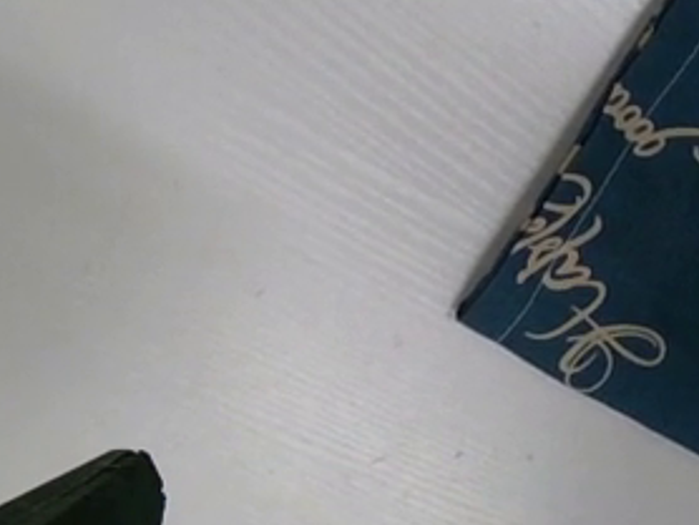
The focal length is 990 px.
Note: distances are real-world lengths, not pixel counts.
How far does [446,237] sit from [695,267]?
3.49 inches

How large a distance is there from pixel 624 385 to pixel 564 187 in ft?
0.27

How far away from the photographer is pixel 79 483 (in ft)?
0.43

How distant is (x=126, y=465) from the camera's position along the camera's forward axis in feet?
0.47

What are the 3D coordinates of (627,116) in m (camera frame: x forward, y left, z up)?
(0.304, -0.087, 0.046)

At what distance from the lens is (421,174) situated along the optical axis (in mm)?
306

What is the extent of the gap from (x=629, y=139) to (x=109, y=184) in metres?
0.16

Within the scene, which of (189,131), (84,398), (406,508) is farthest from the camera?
(406,508)

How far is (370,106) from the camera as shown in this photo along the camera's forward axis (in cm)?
29.8

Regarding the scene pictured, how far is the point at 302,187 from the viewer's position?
0.30 m

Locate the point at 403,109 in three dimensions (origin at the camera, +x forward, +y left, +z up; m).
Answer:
(0.299, -0.017, 0.045)

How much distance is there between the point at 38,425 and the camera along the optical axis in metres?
0.32

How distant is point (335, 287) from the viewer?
31.6 centimetres

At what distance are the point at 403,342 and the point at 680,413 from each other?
10.9 cm

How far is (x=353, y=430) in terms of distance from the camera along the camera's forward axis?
1.096 ft

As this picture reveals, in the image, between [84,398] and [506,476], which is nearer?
[84,398]

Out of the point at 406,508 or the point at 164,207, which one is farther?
the point at 406,508

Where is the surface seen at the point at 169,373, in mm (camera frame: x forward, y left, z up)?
(318, 55, -35)

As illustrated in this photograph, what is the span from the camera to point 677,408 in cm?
34.6

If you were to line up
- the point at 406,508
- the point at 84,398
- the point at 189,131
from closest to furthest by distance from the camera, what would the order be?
the point at 189,131, the point at 84,398, the point at 406,508

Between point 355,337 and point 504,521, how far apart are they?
0.10 metres

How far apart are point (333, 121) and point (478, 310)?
0.08 m

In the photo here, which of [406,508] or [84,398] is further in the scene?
[406,508]
